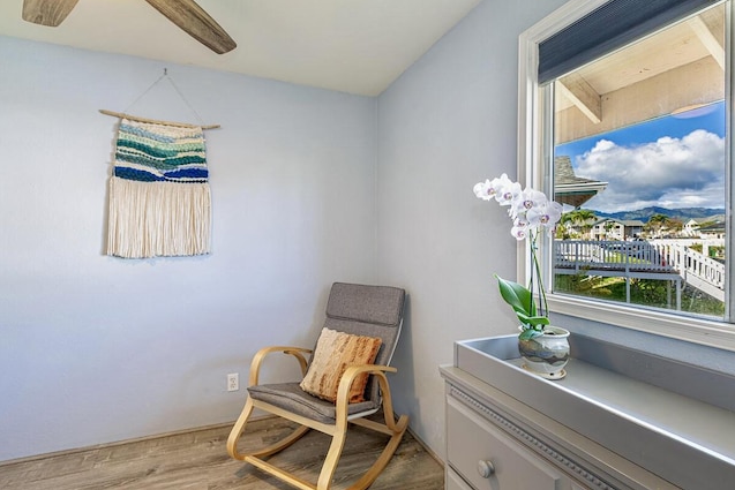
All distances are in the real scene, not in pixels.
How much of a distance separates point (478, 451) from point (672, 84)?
46.9 inches

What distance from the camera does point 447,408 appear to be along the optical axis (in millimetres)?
1172

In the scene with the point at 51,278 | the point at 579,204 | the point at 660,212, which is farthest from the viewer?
the point at 51,278

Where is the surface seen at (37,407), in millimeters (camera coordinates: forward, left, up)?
(2091, 1849, -911)

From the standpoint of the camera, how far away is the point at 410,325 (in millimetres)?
2418

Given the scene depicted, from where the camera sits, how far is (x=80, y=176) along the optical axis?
2.17m

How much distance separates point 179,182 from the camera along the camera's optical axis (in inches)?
92.3

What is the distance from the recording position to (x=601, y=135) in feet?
4.23

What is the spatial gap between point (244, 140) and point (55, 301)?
1.46 meters

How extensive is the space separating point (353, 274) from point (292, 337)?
0.63 meters

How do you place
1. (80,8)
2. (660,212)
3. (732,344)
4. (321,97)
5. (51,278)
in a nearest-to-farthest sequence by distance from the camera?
1. (732,344)
2. (660,212)
3. (80,8)
4. (51,278)
5. (321,97)

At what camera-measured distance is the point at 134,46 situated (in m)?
2.16

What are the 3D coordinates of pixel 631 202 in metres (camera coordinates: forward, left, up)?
(1.18, -0.84, 0.14)

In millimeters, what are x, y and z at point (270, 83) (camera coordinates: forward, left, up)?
(2591, 674, 1124)

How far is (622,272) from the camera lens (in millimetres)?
1213

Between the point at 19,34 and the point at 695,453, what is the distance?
317 cm

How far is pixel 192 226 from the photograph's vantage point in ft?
7.79

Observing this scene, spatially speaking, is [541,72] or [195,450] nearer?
[541,72]

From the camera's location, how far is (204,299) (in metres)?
2.44

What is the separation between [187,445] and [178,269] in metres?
1.06

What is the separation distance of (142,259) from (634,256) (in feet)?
8.18

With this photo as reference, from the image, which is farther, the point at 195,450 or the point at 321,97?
the point at 321,97

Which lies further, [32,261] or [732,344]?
[32,261]
